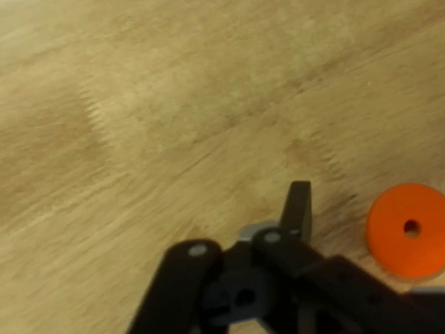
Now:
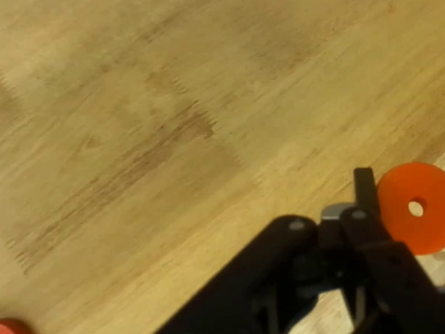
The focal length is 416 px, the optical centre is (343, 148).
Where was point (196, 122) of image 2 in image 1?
[348, 229]
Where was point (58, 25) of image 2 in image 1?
[180, 47]
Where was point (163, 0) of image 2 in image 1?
[328, 34]
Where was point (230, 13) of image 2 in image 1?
[418, 69]
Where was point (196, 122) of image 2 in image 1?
[349, 230]
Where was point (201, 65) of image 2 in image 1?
[368, 140]
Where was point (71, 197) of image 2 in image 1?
hidden
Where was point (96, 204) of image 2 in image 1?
out of view
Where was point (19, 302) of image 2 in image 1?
out of view
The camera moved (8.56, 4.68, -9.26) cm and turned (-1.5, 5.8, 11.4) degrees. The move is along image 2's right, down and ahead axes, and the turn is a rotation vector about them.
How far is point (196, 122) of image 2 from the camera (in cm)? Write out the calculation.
Same point in image 1: (348, 229)
Lens distortion: small
Without the rotation = (348, 229) rotated by (1.5, -5.8, -11.4) degrees = (321, 220)
Disparity in x = 321 - 196 = 125 px
Pixels from centre = 321 - 343 = -22 px
Depth = (focal length · move right - pixels from centre · move ahead) / disparity = (416 · 8.56 - (-22) · (-9.26)) / 125 = (3560.96 - 203.72) / 125 = 3357.24 / 125 = 26.9 cm
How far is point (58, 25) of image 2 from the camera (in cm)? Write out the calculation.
Same point in image 1: (180, 47)
Lens distortion: small
Without the rotation = (180, 47) rotated by (1.5, -5.8, -11.4) degrees = (109, 71)
Disparity in x = 109 - 58 = 51 px
Pixels from centre = 109 - 343 = -234 px
Depth = (focal length · move right - pixels from centre · move ahead) / disparity = (416 · 8.56 - (-234) · (-9.26)) / 51 = (3560.96 - 2166.84) / 51 = 1394.12 / 51 = 27.3 cm
